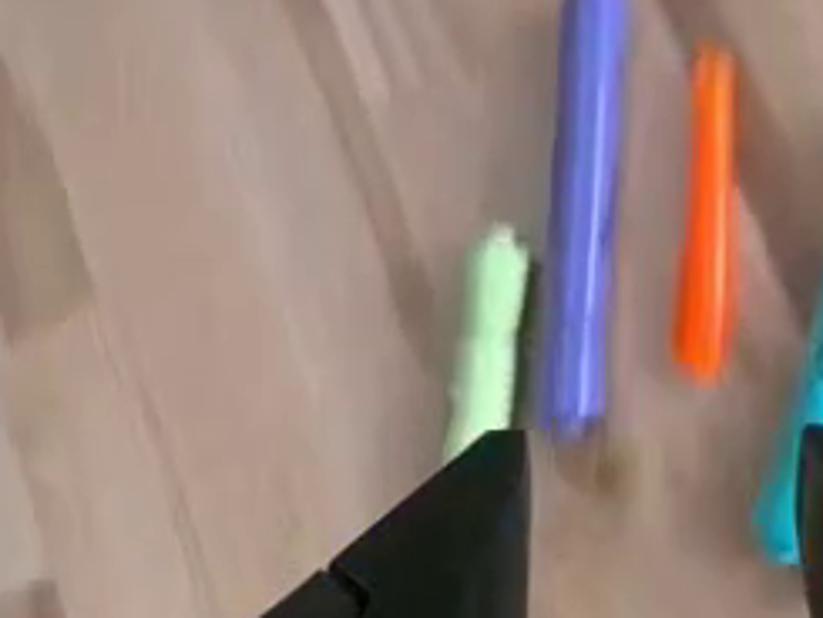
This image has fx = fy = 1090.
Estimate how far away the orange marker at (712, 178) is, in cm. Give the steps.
True size ≈ 9.0 cm
Opposite edges: (698, 381), (722, 52)
Size in pixels = √((722 − 698)² + (381 − 52)²) = 330 px
Distance from the camera = focal length × true size ÷ size in pixels = 1090 × 9.0 ÷ 330 = 29.7 cm
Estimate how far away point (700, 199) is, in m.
0.29
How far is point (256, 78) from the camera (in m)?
0.32
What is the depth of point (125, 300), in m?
0.32
